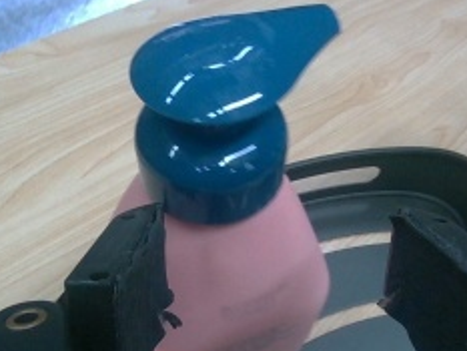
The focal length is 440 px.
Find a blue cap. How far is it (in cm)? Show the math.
Position in the image: (215, 69)
Edges: (229, 17), (251, 214)
Span in pixels = √((251 − 229)² + (214 − 17)²) = 198 px
Actual span ≈ 4.6 cm
Depth = focal length × actual span ÷ span in pixels = 440 × 4.6 ÷ 198 = 10.2 cm
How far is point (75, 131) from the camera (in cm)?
28.1
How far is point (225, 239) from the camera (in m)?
0.109
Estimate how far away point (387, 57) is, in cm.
33.2
